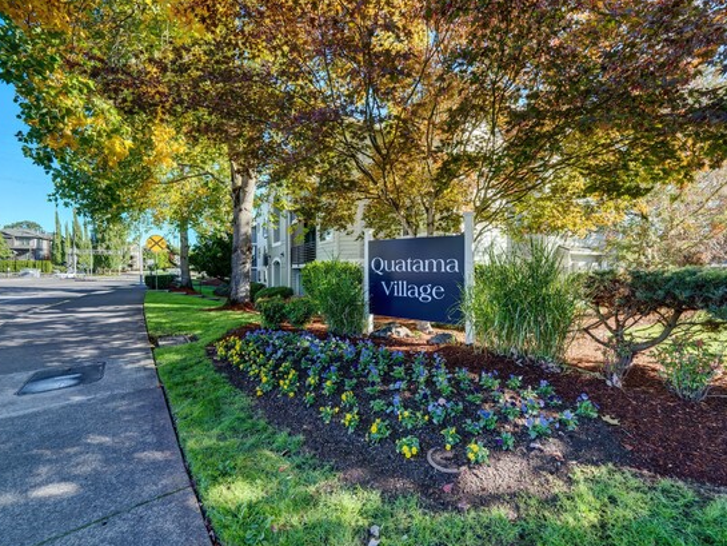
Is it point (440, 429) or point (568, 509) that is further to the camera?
point (440, 429)

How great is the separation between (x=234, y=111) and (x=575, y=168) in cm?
522

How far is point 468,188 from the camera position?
7.68m

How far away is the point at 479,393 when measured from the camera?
332cm

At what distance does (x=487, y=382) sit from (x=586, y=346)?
3.38 metres

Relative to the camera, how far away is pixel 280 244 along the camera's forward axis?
2058 cm

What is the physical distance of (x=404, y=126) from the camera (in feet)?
17.6

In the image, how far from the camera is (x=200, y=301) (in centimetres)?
1560

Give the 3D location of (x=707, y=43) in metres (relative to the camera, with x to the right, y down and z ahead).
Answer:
(3.25, -2.16, 3.37)

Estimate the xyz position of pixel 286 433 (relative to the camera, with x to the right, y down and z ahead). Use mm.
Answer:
(-658, 1372, 3159)

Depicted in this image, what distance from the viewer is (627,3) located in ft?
12.2

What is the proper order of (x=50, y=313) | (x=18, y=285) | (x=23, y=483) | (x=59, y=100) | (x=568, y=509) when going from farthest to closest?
1. (x=18, y=285)
2. (x=50, y=313)
3. (x=59, y=100)
4. (x=23, y=483)
5. (x=568, y=509)

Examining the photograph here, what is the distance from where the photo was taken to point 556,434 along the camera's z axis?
2747 millimetres

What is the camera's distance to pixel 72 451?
121 inches

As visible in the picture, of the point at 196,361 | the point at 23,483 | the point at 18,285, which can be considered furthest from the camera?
the point at 18,285

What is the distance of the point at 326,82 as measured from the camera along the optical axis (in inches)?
208

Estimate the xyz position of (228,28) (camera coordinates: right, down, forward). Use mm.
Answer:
(-1764, -3211, 4840)

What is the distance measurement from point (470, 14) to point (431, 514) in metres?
4.83

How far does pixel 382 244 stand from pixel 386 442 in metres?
3.45

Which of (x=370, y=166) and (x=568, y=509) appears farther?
(x=370, y=166)

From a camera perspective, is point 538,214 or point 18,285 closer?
point 538,214

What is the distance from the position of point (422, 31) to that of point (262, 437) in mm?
5534

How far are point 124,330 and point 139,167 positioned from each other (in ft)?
12.5
